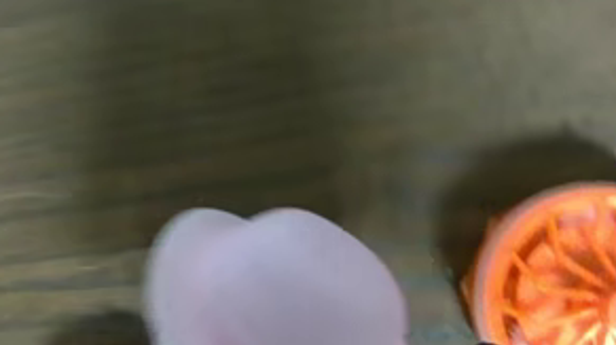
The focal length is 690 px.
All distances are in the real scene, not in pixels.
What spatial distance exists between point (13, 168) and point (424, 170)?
11.1 cm

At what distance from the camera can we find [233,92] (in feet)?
0.602

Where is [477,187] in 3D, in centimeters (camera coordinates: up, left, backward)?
(-0.3, -4.1, -18.0)

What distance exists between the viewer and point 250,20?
185mm

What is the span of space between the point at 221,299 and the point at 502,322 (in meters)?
0.064

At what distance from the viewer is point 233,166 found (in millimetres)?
182

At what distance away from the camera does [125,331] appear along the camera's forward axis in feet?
0.585

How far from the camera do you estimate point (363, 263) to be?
13.7cm

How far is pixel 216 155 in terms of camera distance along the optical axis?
18.2 centimetres

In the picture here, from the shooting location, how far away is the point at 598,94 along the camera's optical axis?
0.598ft

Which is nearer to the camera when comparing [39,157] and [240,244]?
[240,244]

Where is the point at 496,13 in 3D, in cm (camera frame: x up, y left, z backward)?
(4.1, -4.8, -18.5)

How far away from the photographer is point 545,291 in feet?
0.504

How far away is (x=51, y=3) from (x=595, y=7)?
0.479 feet

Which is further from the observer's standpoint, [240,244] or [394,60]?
[394,60]

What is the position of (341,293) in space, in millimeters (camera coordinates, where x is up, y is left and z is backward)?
(-23, -6, -133)

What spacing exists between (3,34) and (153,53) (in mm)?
45

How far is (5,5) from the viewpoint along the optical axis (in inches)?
7.36

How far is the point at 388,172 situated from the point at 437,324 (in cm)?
3.9

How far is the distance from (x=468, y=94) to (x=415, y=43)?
19mm
